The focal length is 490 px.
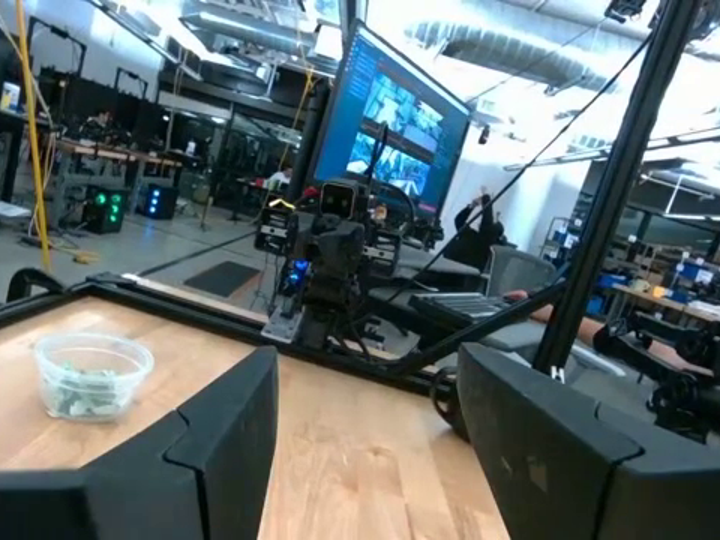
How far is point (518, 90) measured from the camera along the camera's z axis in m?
5.086

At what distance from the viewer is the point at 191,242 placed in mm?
4828

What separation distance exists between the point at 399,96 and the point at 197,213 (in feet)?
15.539

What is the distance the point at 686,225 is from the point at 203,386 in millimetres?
6075

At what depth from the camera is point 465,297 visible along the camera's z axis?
4.050 ft

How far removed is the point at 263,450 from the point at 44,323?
2.047 feet

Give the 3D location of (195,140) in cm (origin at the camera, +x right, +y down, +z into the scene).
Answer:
(-187.3, -147.4, 539.0)

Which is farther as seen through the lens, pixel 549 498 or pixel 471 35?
pixel 471 35

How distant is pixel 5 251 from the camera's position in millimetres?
3019

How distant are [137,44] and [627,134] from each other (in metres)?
5.590

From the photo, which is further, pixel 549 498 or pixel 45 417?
pixel 45 417

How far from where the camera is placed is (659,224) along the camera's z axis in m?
5.483

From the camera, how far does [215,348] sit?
2.215ft

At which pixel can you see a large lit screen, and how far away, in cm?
[399, 111], 138.5 cm

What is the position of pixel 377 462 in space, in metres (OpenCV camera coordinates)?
(0.017, 0.206, 0.519)

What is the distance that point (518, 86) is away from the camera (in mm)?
5068

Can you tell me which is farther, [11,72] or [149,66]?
[149,66]

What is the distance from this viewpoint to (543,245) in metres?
5.263
